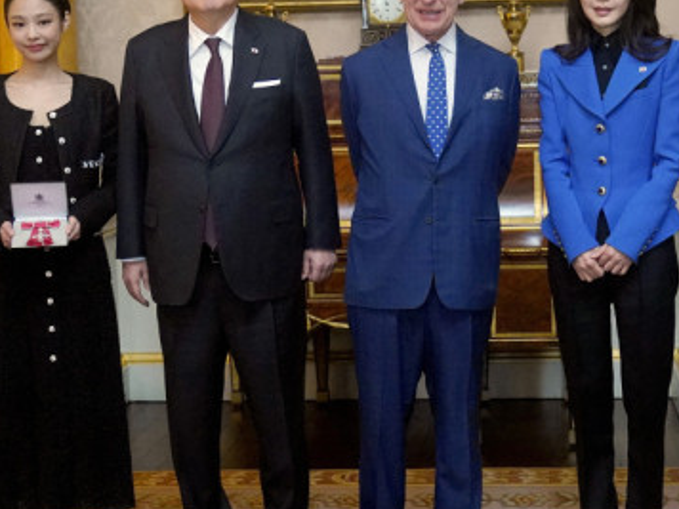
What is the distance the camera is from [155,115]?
3490 millimetres

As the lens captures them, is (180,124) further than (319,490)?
No

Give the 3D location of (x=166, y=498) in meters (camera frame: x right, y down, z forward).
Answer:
(-0.58, 0.82, 4.51)

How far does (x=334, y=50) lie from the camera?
5971 millimetres

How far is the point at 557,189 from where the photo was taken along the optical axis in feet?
11.1

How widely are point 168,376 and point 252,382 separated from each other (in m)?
0.23

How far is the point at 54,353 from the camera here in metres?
3.60

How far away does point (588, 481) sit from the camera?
11.6 feet

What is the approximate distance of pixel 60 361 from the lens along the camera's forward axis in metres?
3.60

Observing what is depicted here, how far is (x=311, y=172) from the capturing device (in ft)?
11.6

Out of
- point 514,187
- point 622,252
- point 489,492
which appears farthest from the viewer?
point 514,187

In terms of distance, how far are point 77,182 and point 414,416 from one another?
93.2 inches

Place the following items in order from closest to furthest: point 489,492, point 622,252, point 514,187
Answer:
1. point 622,252
2. point 489,492
3. point 514,187

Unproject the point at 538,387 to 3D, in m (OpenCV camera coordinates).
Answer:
(0.89, 0.60, 5.80)

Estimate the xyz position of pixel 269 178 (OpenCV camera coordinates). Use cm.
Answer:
(-18, -20, 348)

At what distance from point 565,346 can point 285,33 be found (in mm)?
1141

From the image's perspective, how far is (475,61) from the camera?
341cm

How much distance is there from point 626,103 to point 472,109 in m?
0.40

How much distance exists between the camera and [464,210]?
3389 mm

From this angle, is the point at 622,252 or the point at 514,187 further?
the point at 514,187

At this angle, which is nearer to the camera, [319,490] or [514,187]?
[319,490]

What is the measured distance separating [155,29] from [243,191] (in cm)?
53

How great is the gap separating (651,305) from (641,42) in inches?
27.2
